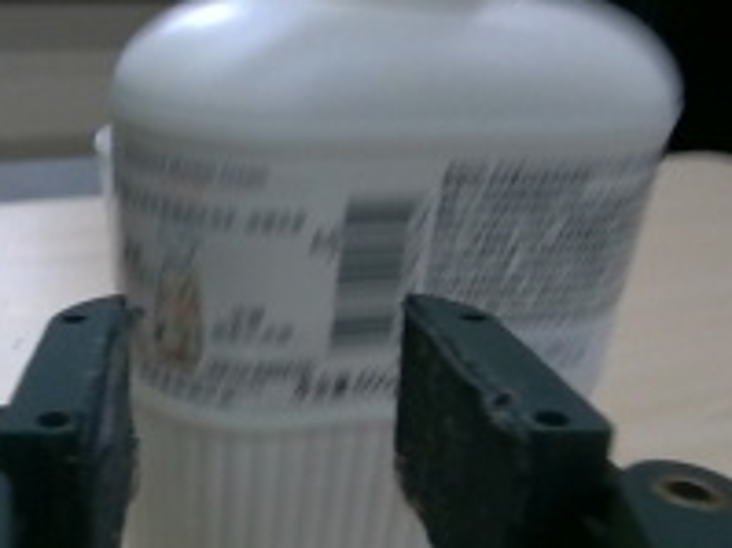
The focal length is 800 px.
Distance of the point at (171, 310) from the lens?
About 13.4 centimeters.
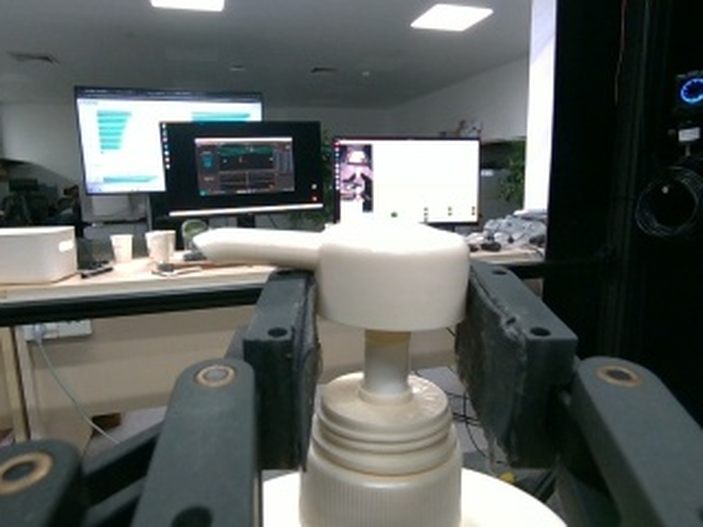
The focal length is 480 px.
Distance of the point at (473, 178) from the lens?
About 191.1 centimeters.
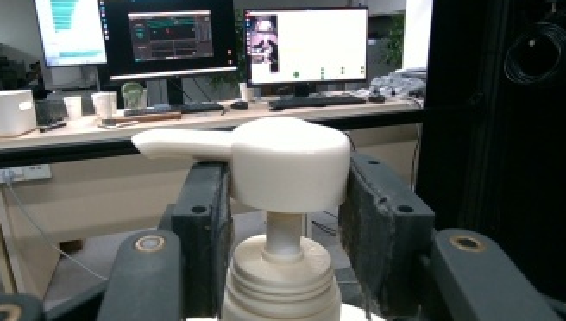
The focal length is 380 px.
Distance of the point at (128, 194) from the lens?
About 140.1 centimeters.
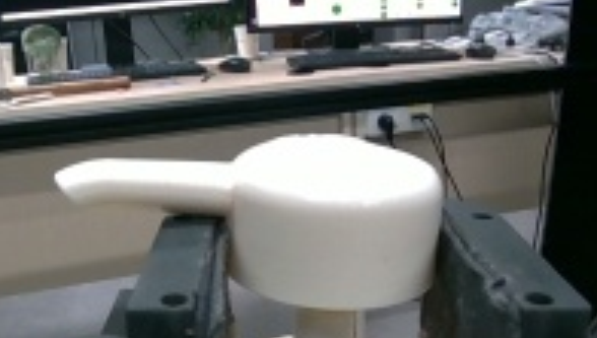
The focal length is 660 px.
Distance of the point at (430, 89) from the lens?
About 110.1 centimeters.
